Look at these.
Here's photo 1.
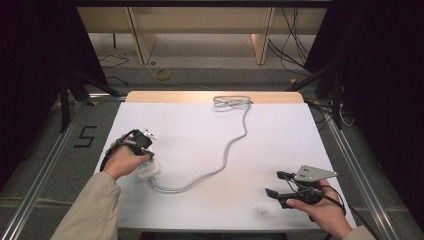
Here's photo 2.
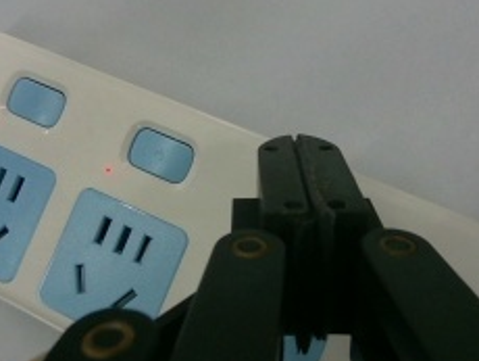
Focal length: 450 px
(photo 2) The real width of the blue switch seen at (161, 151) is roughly 0.01m.
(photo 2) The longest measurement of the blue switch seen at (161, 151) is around 0.02m.
